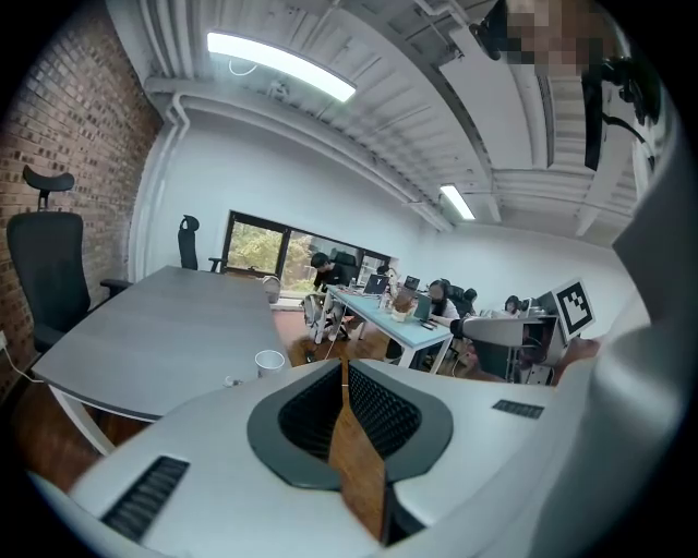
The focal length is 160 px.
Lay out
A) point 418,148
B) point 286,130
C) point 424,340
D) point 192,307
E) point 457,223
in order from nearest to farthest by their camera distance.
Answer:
point 192,307
point 424,340
point 286,130
point 418,148
point 457,223

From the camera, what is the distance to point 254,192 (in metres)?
1.927

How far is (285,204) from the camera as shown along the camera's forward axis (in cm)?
221.1

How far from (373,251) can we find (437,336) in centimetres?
259.1

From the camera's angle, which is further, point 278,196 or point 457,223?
point 457,223

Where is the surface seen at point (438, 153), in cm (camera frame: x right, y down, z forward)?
(138.9, -182.4, 189.9)

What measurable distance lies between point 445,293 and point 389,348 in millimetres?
878

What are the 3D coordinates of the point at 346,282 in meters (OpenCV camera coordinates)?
(0.018, 0.082, 2.088)

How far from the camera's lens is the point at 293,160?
206.5 centimetres

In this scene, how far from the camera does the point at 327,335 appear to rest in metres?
2.137

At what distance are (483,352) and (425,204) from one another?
121.99 inches

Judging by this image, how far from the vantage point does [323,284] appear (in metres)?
2.100

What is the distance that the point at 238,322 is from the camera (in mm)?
640

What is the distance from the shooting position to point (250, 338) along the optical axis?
0.568 m

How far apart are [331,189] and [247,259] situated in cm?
174.7

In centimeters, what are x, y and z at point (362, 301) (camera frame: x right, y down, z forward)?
(16.8, 23.6, 153.2)

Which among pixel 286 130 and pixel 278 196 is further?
pixel 278 196

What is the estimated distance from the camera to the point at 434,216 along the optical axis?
3.062 meters

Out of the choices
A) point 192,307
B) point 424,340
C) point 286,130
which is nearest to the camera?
point 192,307

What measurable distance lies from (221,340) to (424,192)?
13.327ft

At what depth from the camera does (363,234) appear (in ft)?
10.490

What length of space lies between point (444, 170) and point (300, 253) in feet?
9.315

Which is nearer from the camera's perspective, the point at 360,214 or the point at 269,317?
the point at 269,317
